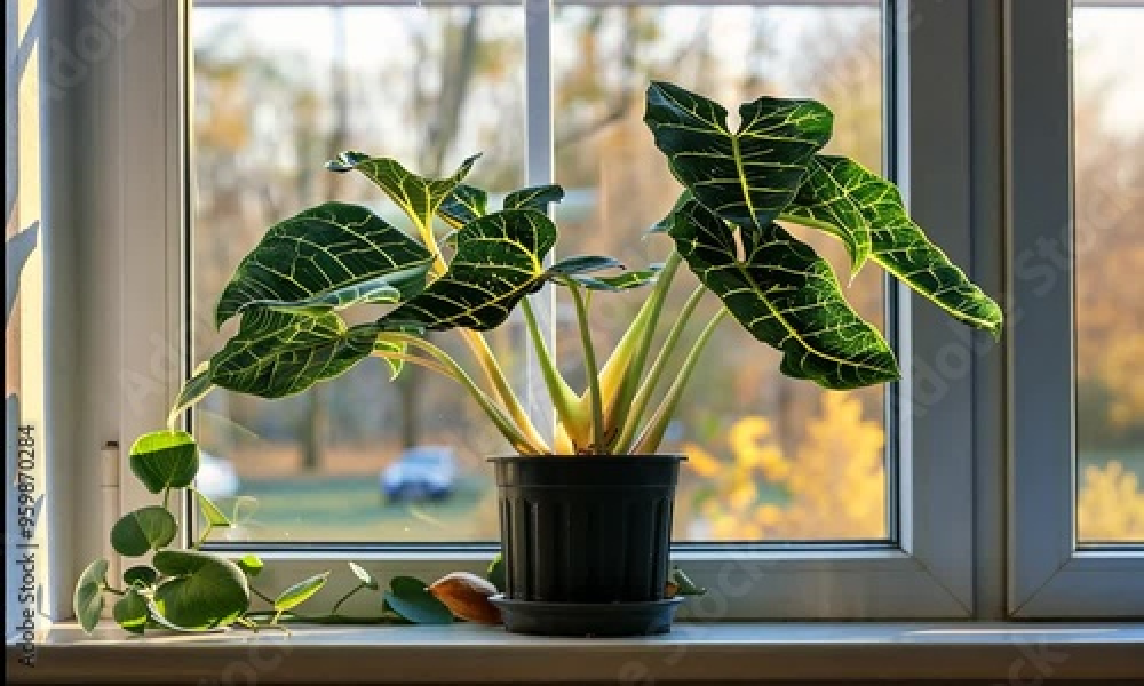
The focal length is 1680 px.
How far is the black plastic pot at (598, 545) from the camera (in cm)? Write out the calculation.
Edges: (493, 598), (681, 598)
Physical size: about 15.6 cm
Size in pixels = 681 - 493 = 188 px
Depth = focal length * physical size / size in pixels = 1680 * 15.6 / 188 = 139.4 cm
